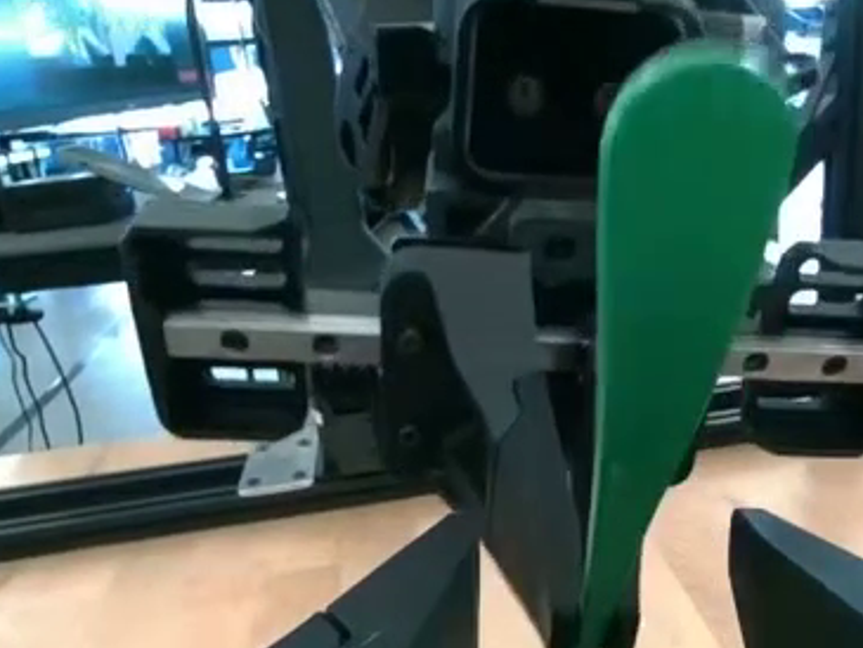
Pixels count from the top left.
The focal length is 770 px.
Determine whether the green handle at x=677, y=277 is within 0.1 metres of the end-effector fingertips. yes
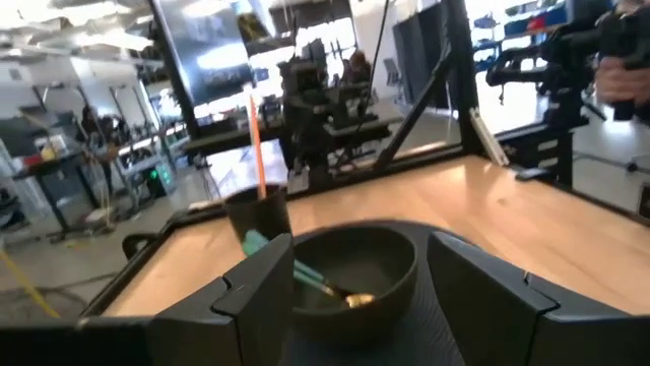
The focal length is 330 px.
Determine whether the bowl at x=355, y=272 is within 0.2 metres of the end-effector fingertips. no
